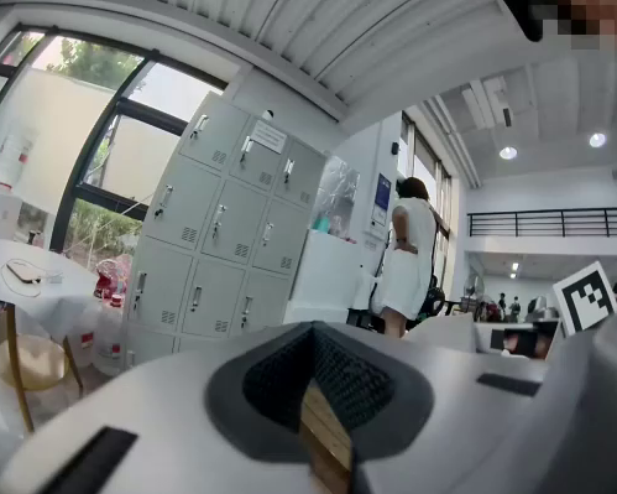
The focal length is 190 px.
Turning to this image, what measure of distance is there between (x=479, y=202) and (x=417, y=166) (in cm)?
386.9

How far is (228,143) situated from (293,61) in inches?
55.90

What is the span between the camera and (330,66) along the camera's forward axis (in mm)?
1350

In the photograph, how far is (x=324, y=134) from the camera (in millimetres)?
1841

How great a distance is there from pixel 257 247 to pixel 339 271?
620 millimetres

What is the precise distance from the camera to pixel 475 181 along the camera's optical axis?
5421 millimetres

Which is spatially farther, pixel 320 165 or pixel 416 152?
pixel 416 152

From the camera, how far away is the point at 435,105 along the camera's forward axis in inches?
129.33

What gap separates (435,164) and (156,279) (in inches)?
268.95

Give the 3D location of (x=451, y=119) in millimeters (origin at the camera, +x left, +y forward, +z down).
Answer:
(-3756, 3478, -3278)

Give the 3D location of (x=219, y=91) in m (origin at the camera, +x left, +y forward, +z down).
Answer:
(0.937, 1.454, -1.597)

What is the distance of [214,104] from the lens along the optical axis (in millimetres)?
843

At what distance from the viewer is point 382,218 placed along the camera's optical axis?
2422 mm

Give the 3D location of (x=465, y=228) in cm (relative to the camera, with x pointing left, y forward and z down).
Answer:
(-553.5, 537.8, -57.7)

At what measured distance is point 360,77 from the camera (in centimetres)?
142.1

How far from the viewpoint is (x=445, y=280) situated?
193.27 inches

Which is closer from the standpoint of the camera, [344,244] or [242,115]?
[242,115]

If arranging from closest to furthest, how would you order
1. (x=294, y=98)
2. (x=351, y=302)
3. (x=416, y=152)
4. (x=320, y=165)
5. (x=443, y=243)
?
(x=320, y=165), (x=351, y=302), (x=294, y=98), (x=416, y=152), (x=443, y=243)

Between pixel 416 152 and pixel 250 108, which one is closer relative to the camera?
pixel 250 108

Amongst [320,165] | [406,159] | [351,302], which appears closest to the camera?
[320,165]

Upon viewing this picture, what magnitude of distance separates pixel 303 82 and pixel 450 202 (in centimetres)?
626.2

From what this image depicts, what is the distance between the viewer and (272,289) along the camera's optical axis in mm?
1125

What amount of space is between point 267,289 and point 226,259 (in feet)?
0.995
